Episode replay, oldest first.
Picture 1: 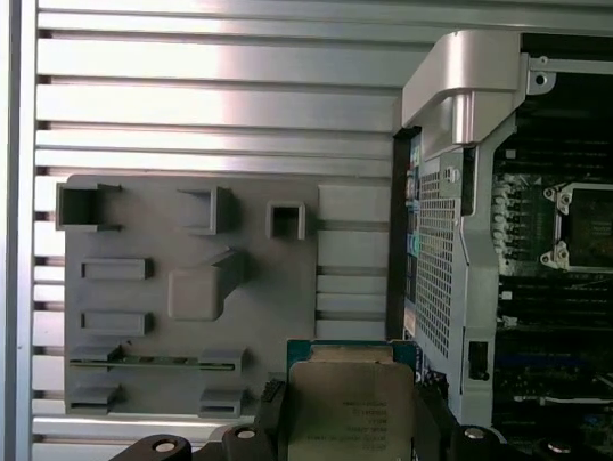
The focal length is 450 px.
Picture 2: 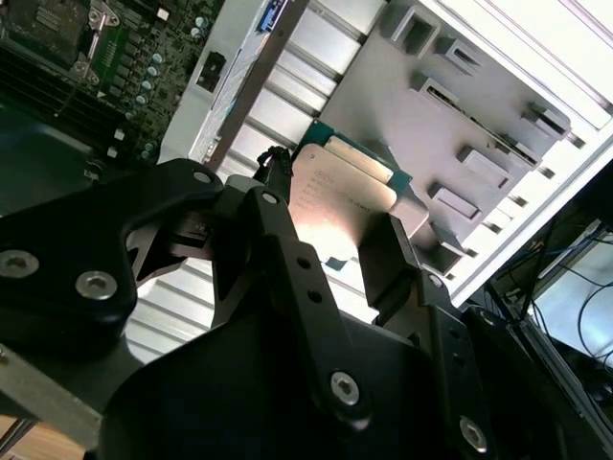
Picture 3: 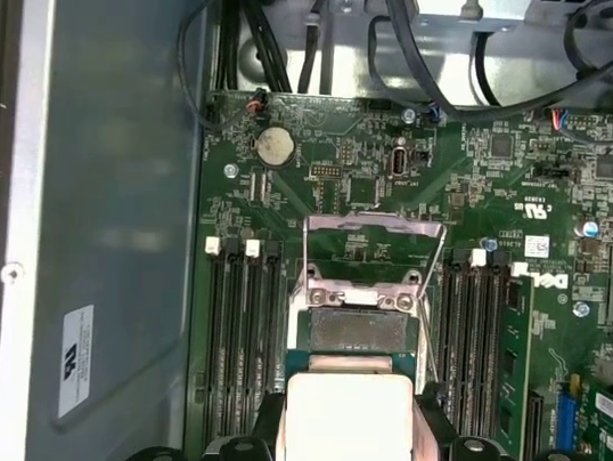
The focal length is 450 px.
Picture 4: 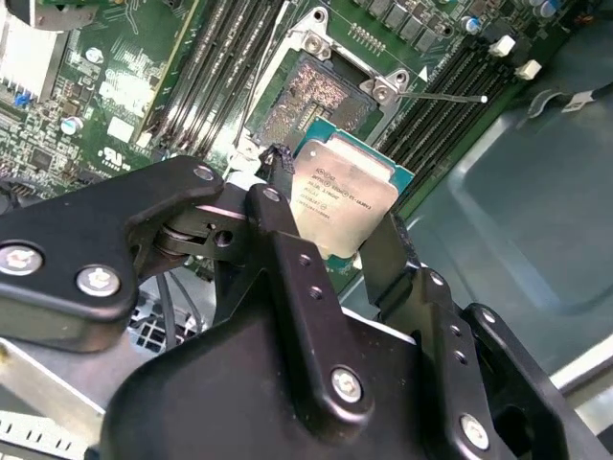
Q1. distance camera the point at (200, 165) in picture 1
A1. 398 mm

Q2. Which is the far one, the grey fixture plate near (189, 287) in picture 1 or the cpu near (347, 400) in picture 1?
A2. The grey fixture plate

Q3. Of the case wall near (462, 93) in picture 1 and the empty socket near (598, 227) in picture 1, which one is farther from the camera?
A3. The empty socket

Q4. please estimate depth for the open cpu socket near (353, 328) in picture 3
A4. 243 mm

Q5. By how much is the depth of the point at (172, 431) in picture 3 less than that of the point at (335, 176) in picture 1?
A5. 153 mm

